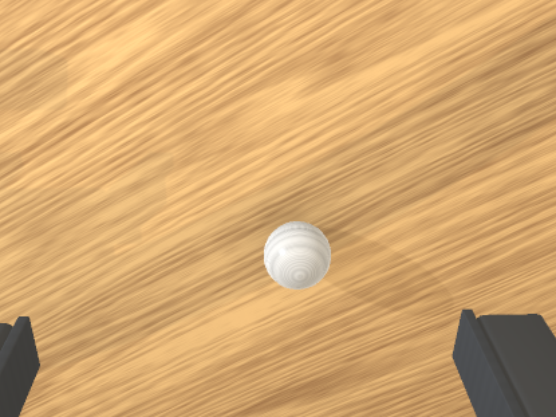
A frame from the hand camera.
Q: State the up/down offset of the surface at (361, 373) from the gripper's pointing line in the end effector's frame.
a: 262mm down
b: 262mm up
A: a
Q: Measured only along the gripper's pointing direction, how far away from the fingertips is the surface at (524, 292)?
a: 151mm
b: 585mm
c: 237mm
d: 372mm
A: c
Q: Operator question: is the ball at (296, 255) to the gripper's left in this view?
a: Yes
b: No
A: b
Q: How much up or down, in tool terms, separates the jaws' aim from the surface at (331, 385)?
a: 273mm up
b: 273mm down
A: b
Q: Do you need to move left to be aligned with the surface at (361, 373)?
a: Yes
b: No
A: b
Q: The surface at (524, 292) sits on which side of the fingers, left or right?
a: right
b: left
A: a
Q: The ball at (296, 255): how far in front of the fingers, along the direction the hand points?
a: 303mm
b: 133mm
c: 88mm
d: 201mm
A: d
